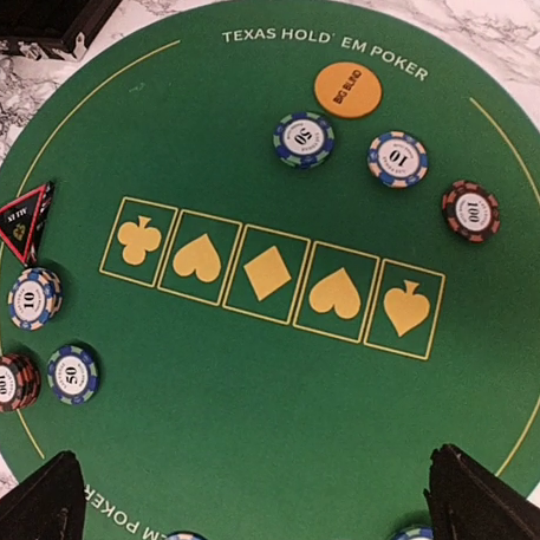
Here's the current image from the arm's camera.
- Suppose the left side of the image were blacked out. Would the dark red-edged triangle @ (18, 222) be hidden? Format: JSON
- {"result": "yes"}
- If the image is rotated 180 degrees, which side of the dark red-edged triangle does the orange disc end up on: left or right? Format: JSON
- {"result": "left"}
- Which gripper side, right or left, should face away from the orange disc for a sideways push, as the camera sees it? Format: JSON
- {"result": "left"}
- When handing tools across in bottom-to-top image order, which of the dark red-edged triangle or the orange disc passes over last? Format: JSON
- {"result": "the orange disc"}
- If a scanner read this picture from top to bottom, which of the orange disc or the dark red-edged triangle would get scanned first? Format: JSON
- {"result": "the orange disc"}
